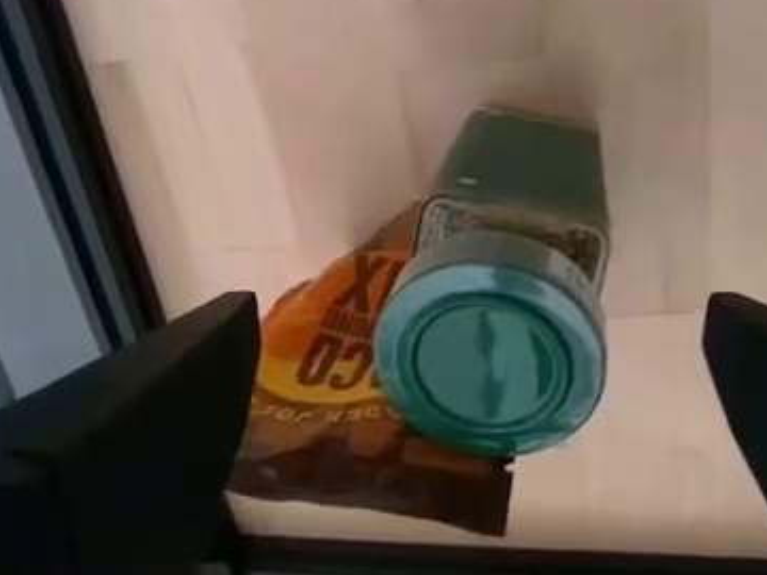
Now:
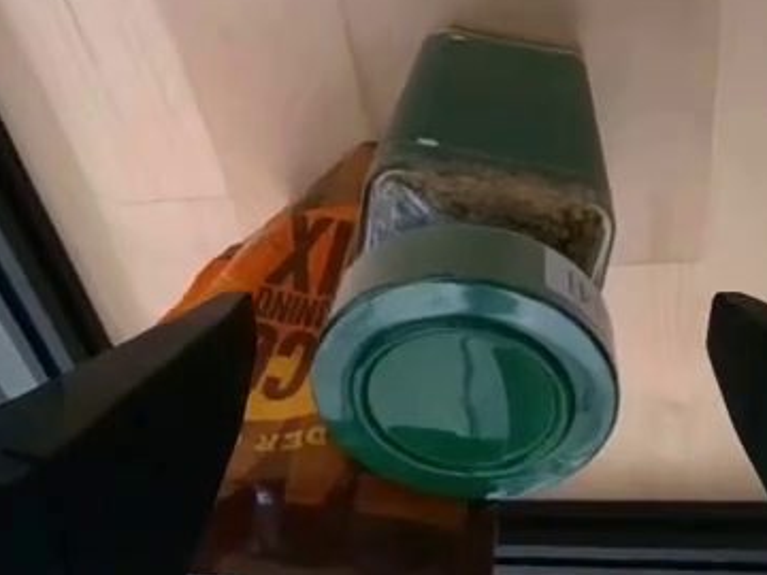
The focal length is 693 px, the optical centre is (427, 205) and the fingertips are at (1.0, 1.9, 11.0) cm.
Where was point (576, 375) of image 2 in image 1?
[572, 343]
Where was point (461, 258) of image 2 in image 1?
[487, 250]
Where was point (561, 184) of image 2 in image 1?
[569, 212]
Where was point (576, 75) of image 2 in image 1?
[591, 143]
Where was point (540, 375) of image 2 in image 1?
[545, 342]
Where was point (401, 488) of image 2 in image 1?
[439, 447]
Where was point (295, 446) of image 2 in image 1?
[355, 418]
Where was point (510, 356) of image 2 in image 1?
[524, 325]
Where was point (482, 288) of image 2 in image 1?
[503, 271]
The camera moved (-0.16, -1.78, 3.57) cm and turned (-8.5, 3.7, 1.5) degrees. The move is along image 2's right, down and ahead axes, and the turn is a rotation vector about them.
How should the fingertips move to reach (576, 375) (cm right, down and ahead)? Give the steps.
In image 1: (572, 343)
Lens distortion: small
Corrected for the turn = (572, 343) rotated by (8.5, -3.7, -1.5) degrees = (526, 234)
Shift in y = 234 - 375 = -141 px
Pixels from centre = 234 - 205 = 29 px
Depth = (focal length · move down - pixels from centre · move ahead) / shift = (693 · (-1.78) - 29 · 3.57) / (-141) = (-1233.54 - 103.53) / (-141) = -1337.07 / (-141) = 9.5 cm
Right of the camera = (x - centre x) · depth / focal length = (576 - 427) · 9.5 / 693 = 2.0 cm
Down from the camera = (y - centre y) · depth / focal length = (375 - 205) · 9.5 / 693 = 2.3 cm
From the fingertips = (right, down, depth) - fingertips = (2.0, 2.3, 9.5) - (1.0, 1.9, 11.0) = (1.0, 0.4, -1.5) cm
Would closing now pinch that exact spot? yes
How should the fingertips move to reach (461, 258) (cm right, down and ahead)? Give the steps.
In image 1: (487, 250)
Lens distortion: small
Corrected for the turn = (487, 250) rotated by (8.5, -3.7, -1.5) degrees = (442, 146)
Shift in y = 146 - 258 = -112 px
Pixels from centre = 146 - 205 = -59 px
Depth = (focal length · move down - pixels from centre · move ahead) / shift = (693 · (-1.78) - (-59) · 3.57) / (-112) = (-1233.54 - (-210.63)) / (-112) = -1022.91 / (-112) = 9.1 cm
Right of the camera = (x - centre x) · depth / focal length = (461 - 427) · 9.1 / 693 = 0.4 cm
Down from the camera = (y - centre y) · depth / focal length = (258 - 205) · 9.1 / 693 = 0.7 cm
From the fingertips = (right, down, depth) - fingertips = (0.4, 0.7, 9.1) - (1.0, 1.9, 11.0) = (-0.6, -1.2, -1.9) cm
Would closing now pinch that exact spot? maybe
